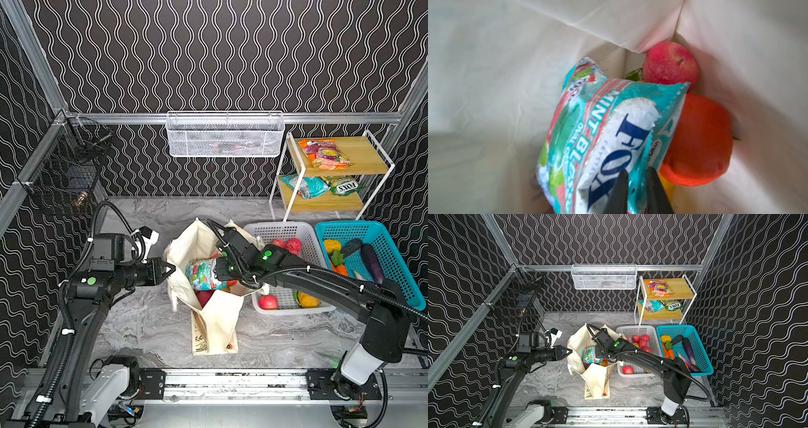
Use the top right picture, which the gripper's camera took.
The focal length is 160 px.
Query: gripper has to go left to reach the red apple at (670, 65)? Return a boolean.
Result: False
Query: how much further does the gripper need to advance to be level with the red apple at (670, 65)
Result: About 0.090 meters
